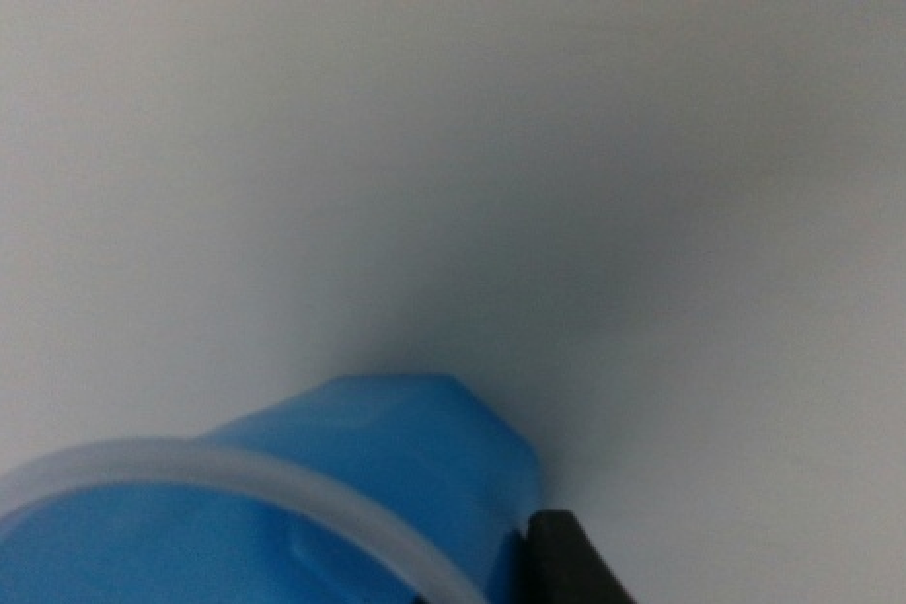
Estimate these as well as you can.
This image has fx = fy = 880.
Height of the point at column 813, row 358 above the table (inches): 0
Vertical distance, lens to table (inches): 6
